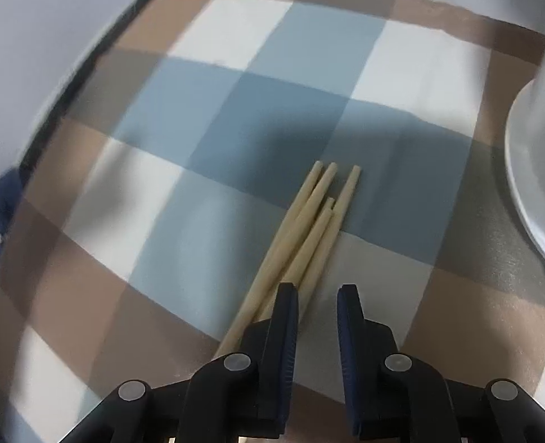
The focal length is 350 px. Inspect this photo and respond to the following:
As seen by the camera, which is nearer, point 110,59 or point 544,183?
point 544,183

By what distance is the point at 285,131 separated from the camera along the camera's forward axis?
0.157 meters

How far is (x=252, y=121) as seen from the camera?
0.163m

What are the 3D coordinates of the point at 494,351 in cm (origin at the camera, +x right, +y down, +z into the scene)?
(8.2, 5.1, 10.6)

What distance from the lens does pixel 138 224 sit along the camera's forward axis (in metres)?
0.163

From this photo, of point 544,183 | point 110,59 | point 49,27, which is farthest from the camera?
point 49,27

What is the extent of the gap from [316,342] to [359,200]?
5.9 centimetres

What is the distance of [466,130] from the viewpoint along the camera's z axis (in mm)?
133

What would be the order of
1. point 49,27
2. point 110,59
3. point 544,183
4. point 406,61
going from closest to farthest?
point 544,183
point 406,61
point 110,59
point 49,27

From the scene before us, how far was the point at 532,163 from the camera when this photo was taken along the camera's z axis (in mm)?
96

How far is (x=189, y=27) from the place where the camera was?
19.8 centimetres

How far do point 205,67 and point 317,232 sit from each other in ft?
0.384

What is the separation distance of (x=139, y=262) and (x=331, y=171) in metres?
0.098

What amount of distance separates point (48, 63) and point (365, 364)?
3.331 ft

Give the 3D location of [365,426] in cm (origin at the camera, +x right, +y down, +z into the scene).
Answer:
(1.9, 4.6, 6.5)

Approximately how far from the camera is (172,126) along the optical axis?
175 mm

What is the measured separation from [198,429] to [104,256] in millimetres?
127

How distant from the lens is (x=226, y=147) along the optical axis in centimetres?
16.2

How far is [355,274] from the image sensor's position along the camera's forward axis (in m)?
0.130

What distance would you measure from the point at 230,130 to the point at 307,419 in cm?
13.3

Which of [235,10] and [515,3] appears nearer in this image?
[235,10]

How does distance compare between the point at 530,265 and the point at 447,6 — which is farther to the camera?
the point at 447,6

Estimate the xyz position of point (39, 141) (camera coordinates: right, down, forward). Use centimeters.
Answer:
(-66.2, -20.9, 79.3)
